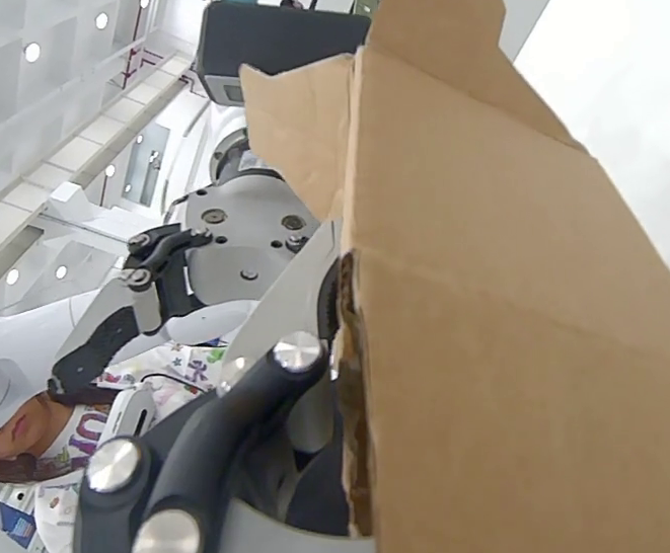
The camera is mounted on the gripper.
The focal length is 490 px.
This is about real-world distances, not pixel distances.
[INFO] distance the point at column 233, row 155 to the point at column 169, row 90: 724.0 cm
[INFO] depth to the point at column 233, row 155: 27.6 cm
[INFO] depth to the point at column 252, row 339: 9.3 cm
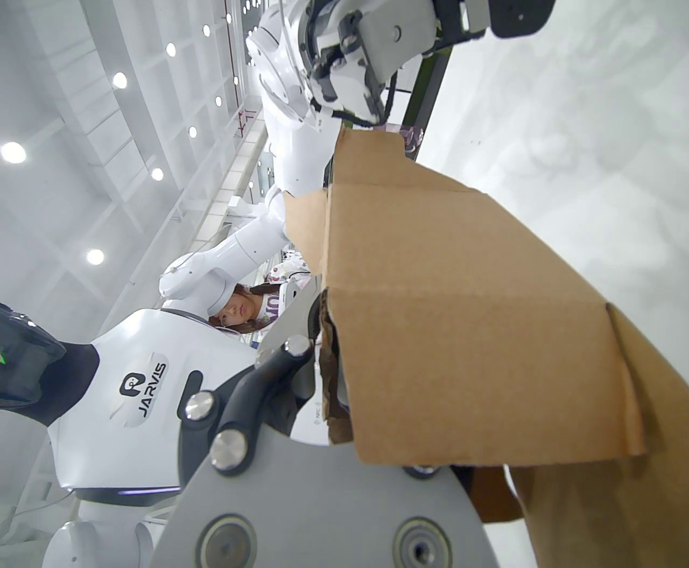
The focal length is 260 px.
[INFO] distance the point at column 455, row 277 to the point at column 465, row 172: 38.7 cm
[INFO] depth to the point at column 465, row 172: 38.4 cm
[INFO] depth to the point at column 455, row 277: 6.7 cm
